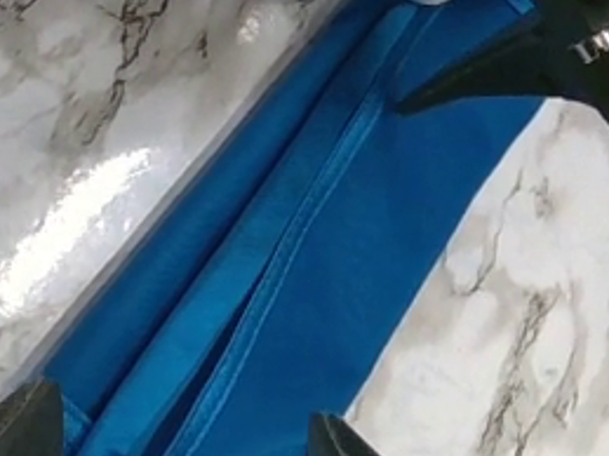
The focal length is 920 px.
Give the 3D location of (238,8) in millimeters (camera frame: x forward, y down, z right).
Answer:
(275, -63, -20)

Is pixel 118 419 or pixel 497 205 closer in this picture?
pixel 118 419

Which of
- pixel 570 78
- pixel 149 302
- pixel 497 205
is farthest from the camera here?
pixel 497 205

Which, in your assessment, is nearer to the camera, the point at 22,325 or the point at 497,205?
the point at 22,325

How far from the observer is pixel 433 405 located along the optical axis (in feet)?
1.094

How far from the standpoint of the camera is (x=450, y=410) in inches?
13.41

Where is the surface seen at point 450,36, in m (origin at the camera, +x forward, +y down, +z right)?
(0.309, -0.061, 0.046)

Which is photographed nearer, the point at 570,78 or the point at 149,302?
the point at 570,78

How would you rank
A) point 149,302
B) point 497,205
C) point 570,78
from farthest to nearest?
point 497,205, point 149,302, point 570,78

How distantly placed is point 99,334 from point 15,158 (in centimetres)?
5.0

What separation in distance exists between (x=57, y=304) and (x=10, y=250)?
0.019m

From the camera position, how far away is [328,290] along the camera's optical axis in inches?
11.17

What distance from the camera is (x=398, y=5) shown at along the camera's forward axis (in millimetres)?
301

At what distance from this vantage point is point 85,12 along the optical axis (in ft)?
0.794

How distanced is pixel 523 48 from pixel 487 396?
16.8 centimetres

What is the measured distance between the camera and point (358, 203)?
29.2 cm

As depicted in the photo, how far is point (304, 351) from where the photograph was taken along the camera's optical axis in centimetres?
27.6

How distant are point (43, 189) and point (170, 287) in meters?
0.044

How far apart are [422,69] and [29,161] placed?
0.436 ft

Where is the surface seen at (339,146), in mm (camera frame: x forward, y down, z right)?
(285, -24, 10)

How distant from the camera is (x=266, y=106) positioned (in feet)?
0.908

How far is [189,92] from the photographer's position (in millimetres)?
264

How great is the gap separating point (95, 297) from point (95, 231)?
0.018 metres
